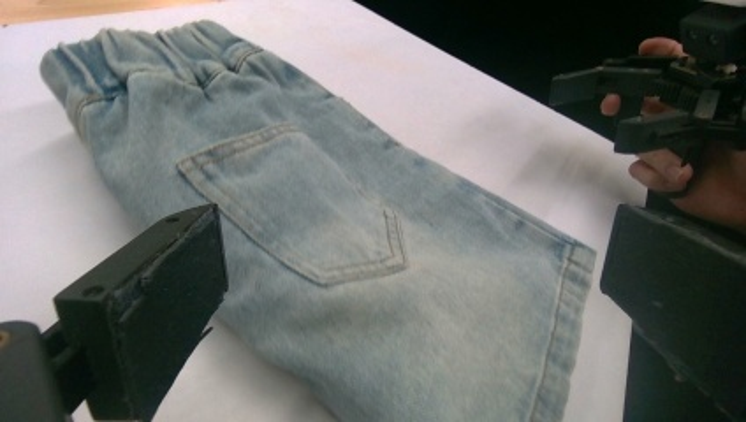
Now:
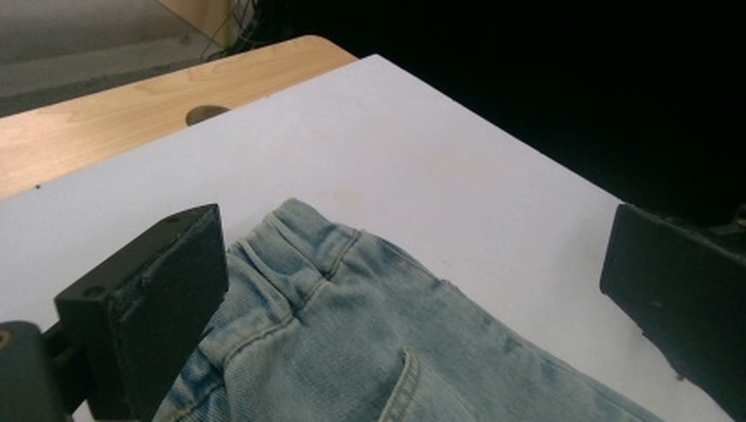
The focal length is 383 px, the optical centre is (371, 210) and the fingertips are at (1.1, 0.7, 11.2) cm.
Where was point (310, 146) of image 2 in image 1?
[251, 35]
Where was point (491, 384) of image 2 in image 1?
[368, 166]
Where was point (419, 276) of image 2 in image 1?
[315, 90]
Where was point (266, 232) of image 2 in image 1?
[183, 33]
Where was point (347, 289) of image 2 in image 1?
[246, 77]
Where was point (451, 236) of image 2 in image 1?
[366, 99]
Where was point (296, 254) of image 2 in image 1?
[206, 51]
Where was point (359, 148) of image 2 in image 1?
[296, 41]
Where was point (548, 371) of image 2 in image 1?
[419, 163]
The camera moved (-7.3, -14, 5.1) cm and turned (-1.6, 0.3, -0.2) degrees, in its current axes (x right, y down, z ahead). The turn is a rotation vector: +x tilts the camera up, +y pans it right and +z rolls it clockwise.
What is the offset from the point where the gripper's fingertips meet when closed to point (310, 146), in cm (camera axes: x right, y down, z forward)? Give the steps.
In image 1: (251, 35)
Lens distortion: small
Corrected for the turn = (251, 35) rotated by (1.6, -0.3, 0.2) degrees = (248, 21)
Parallax in y = 21 - 146 = -125 px
Pixels from centre = 21 - 210 = -189 px
Depth = (focal length × move down - pixels from centre × move ahead) / parallax = (383 × (-14) - (-189) × 5.1) / (-125) = (-5362 - (-963.9)) / (-125) = -4398.1 / (-125) = 35.2 cm
Right of the camera = (x - centre x) × depth / focal length = (310 - 371) × 35.2 / 383 = -5.6 cm
Down from the camera = (y - centre y) × depth / focal length = (146 - 210) × 35.2 / 383 = -5.9 cm
Offset = (right, down, depth) - fingertips = (-5.6, -5.9, 35.2) - (1.1, 0.7, 11.2) = (-6.7, -6.6, 24.0) cm
Between the fingers? no
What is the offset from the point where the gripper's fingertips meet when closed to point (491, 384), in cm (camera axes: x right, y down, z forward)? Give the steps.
In image 1: (368, 166)
Lens distortion: small
Corrected for the turn = (368, 166) rotated by (1.6, -0.3, 0.2) degrees = (366, 155)
Parallax in y = 155 - 384 = -229 px
Pixels from centre = 155 - 210 = -55 px
Depth = (focal length × move down - pixels from centre × move ahead) / parallax = (383 × (-14) - (-55) × 5.1) / (-229) = (-5362 - (-280.5)) / (-229) = -5081.5 / (-229) = 22.2 cm
Right of the camera ≈ 7.1 cm
Down from the camera ≈ 10.2 cm
Offset = (right, down, depth) - fingertips = (7.1, 10.2, 22.2) - (1.1, 0.7, 11.2) = (6.0, 9.5, 11.0) cm
Between the fingers? no
